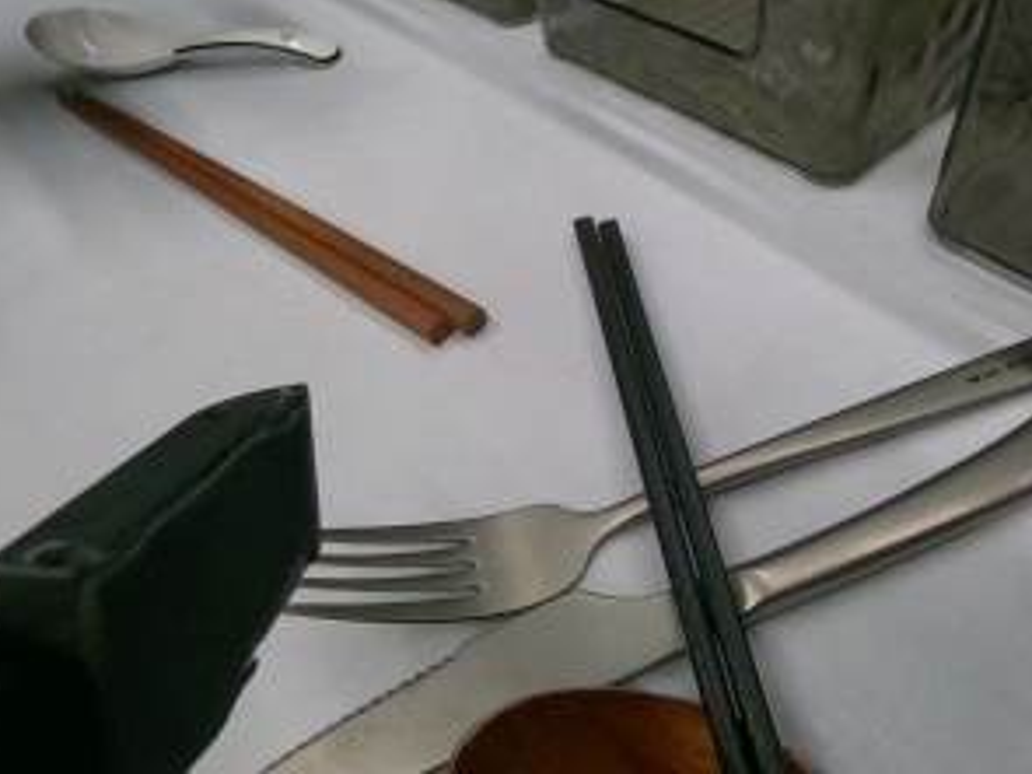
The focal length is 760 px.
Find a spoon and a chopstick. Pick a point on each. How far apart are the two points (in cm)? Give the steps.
Spoon: pixel (599, 730), depth: about 12.8 cm
Chopstick: pixel (397, 292), depth: about 21.7 cm
Difference across the image: about 10.0 cm
Depth difference = 21.7 - 12.8 = 8.9 cm
Distance = sqrt(difference across the image^2 + depth difference^2) = sqrt(10.0^2 + 8.9^2) = 13.4 cm
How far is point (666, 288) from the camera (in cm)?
21.2
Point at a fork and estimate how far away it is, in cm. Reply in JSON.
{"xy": [495, 562], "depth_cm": 16.0}
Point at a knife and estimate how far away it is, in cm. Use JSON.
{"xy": [589, 639], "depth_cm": 14.7}
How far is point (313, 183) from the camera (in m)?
0.267
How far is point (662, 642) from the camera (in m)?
0.145
